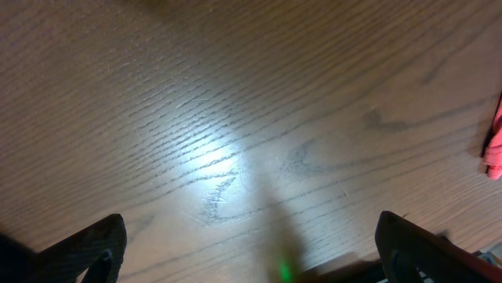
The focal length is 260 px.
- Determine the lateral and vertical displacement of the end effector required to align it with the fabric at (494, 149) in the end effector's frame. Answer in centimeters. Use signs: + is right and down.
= (23.2, 3.6)
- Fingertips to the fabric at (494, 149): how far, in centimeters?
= 27.5
